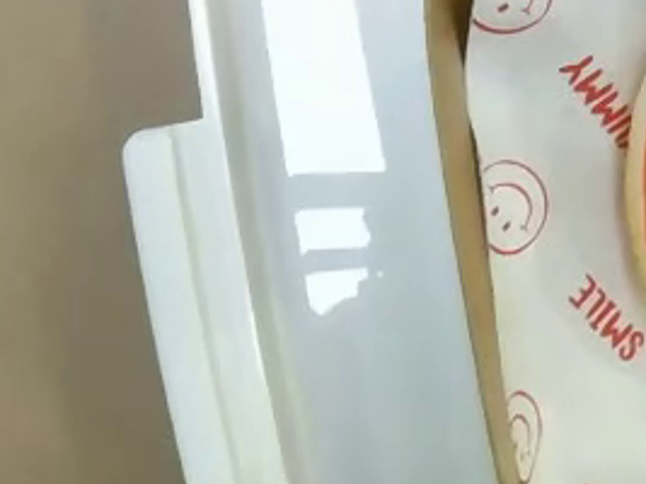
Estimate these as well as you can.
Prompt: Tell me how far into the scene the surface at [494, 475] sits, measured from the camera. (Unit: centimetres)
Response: Roughly 17.5 centimetres from the viewpoint.

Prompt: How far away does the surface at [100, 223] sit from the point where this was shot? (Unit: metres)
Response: About 0.188 metres from the camera.

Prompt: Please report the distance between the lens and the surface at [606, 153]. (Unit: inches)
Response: 6.6 inches.

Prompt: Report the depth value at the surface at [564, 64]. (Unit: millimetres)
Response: Somewhere near 166 millimetres.

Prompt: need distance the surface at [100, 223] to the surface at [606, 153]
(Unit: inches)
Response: approx 4.2 inches

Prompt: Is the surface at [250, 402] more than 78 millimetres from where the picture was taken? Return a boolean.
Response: true

